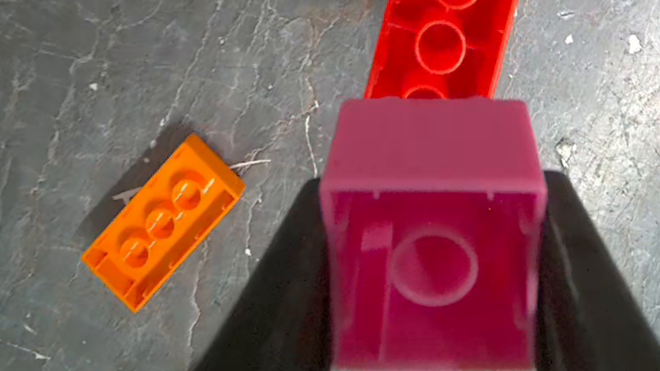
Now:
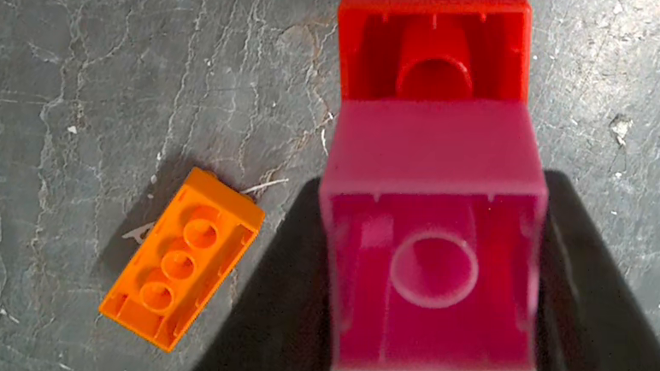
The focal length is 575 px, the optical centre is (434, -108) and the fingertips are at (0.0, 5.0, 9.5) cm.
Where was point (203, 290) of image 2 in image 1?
[179, 252]
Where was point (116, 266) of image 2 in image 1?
[101, 224]
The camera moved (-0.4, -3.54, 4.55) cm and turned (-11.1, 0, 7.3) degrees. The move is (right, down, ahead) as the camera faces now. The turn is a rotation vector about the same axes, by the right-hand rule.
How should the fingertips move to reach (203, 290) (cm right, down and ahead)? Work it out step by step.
Same point in image 1: (179, 252)
Lens distortion: small
With the camera's turn undone = (179, 252) rotated by (11.1, 0, -7.3) degrees = (240, 138)
Disparity in y = 138 - 290 = -152 px
Pixels from centre = 138 - (-108) = 246 px
Depth = (focal length · move down - pixels from centre · move ahead) / disparity = (575 · (-3.54) - 246 · 4.55) / (-152) = (-2035.5 - 1119.3) / (-152) = -3154.8 / (-152) = 20.8 cm
Right of the camera ≈ -8.4 cm
Down from the camera ≈ 13.5 cm
From the fingertips = (right, down, depth) - fingertips = (-8.4, 13.5, 20.8) - (0.0, 5.0, 9.5) = (-8.4, 8.5, 11.3) cm
Between the fingers? no
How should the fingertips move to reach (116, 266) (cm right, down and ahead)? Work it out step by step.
Same point in image 1: (101, 224)
Lens distortion: small
With the camera's turn undone = (101, 224) rotated by (11.1, 0, -7.3) degrees = (165, 124)
Disparity in y = 124 - 266 = -142 px
Pixels from centre = 124 - (-108) = 232 px
Depth = (focal length · move down - pixels from centre · move ahead) / disparity = (575 · (-3.54) - 232 · 4.55) / (-142) = (-2035.5 - 1055.6) / (-142) = -3091.1 / (-142) = 21.8 cm
Right of the camera ≈ -12.1 cm
Down from the camera ≈ 13.3 cm
From the fingertips = (right, down, depth) - fingertips = (-12.1, 13.3, 21.8) - (0.0, 5.0, 9.5) = (-12.1, 8.3, 12.3) cm
Between the fingers? no
